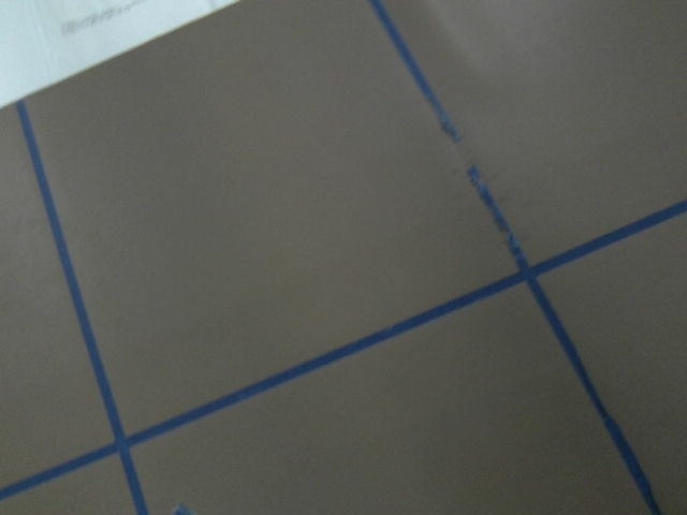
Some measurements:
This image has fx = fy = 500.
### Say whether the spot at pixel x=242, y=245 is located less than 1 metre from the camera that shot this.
Yes.

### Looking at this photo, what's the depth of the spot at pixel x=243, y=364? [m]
~0.458 metres.

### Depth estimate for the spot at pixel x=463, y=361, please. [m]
~0.438 metres.

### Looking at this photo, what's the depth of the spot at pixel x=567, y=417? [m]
~0.418 metres.

